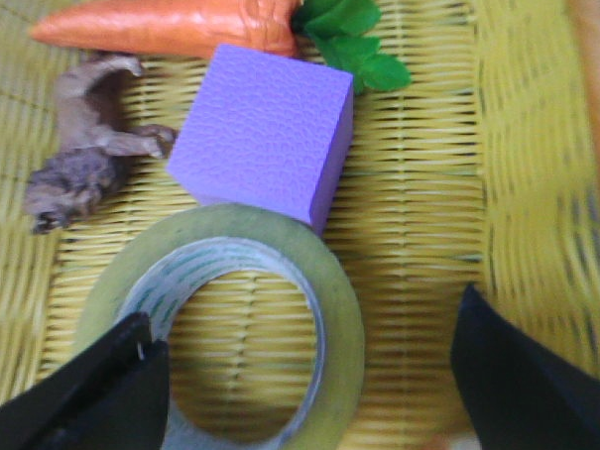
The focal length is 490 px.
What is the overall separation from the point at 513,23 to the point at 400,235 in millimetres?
108

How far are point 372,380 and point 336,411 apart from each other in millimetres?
49

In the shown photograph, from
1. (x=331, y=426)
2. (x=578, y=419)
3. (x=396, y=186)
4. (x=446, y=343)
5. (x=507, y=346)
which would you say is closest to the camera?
(x=578, y=419)

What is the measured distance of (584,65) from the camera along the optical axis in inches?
6.98

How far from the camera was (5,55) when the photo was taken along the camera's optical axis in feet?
0.803

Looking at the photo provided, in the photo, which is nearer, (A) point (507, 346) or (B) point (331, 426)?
(A) point (507, 346)

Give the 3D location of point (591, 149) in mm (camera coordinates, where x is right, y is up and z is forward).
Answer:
(100, 26, 170)

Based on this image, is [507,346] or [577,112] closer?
[507,346]

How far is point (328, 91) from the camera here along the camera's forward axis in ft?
0.630

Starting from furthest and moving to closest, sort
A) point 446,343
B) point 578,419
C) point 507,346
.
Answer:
1. point 446,343
2. point 507,346
3. point 578,419

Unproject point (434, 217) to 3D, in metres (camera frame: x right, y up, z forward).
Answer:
(0.064, 0.004, 0.233)

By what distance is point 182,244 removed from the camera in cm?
19.9

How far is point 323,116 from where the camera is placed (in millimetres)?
190

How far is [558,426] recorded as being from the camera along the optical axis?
73 mm

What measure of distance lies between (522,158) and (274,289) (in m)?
0.126

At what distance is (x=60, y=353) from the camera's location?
246 millimetres

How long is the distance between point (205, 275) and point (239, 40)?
4.44 inches

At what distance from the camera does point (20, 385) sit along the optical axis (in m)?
0.239

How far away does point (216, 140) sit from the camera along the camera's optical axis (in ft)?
0.627

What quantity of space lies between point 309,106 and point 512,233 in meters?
0.100

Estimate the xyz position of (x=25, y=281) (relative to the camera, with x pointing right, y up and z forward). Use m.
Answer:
(-0.138, -0.028, 0.247)

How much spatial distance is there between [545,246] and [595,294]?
2.8 cm

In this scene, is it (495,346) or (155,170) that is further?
(155,170)
